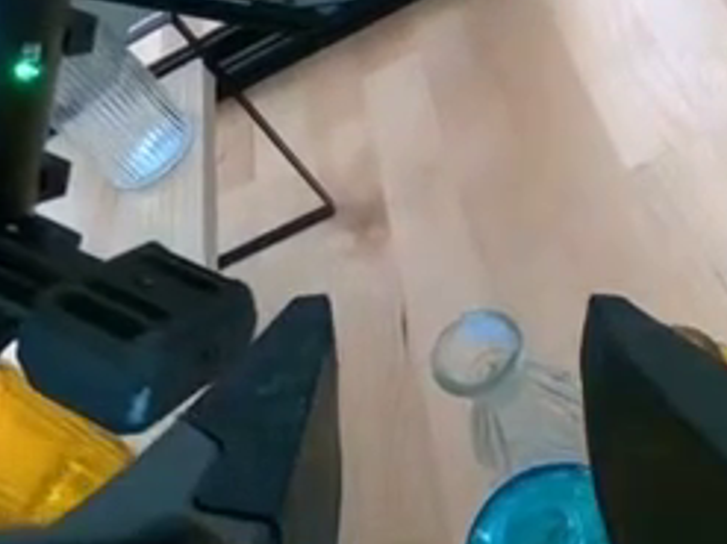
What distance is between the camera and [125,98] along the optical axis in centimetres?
46.1

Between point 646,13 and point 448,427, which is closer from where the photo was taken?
point 448,427

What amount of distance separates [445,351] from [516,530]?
7.1 centimetres

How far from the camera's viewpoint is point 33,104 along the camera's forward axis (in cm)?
23.1

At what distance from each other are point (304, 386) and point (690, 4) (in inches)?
22.07

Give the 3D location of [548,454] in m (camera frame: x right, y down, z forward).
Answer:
(0.086, 0.084, 0.453)

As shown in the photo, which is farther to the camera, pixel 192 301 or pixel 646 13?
pixel 646 13

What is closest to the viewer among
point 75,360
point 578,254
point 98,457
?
point 75,360

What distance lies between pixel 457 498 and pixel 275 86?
1.289ft

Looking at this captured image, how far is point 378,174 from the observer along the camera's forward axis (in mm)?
630

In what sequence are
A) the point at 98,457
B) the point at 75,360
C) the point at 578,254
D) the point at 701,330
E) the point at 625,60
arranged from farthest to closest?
the point at 625,60 > the point at 578,254 > the point at 701,330 > the point at 98,457 > the point at 75,360

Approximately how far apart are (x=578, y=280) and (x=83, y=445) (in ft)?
0.872

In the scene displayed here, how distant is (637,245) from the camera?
499 mm

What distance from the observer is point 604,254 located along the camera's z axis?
0.506 metres

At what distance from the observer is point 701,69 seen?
0.544 m

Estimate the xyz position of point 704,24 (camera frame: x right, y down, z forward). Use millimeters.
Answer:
(205, -148, 562)

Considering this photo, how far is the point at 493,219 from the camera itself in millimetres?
560

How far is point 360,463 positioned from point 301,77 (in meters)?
0.341

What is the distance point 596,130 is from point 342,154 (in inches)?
7.18

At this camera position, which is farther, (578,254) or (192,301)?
(578,254)

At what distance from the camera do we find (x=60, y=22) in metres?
0.228

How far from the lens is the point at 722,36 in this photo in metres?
0.549

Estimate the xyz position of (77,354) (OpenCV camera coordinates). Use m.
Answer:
(-0.061, 0.017, 0.208)
